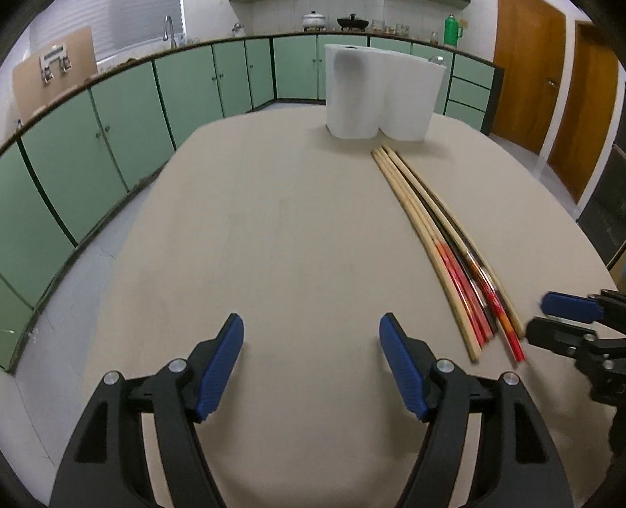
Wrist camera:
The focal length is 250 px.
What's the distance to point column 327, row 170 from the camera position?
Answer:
235 millimetres
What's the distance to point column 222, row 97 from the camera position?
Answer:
1480 millimetres
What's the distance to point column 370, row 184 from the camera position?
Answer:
218 millimetres
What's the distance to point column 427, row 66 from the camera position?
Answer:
201 millimetres
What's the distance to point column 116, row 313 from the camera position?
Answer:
131 millimetres
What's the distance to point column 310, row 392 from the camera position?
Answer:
105 millimetres
